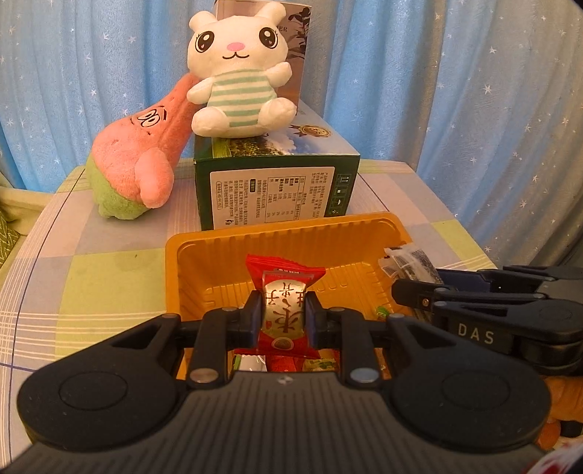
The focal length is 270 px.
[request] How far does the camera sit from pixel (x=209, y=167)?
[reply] ~11.1 in
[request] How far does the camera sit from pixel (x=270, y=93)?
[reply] ~11.0 in
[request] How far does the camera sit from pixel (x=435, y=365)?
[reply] ~2.3 in
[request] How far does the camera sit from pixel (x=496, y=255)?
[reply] ~36.3 in
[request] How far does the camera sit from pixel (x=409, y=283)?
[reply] ~7.0 in
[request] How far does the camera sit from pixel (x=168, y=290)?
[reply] ~8.7 in
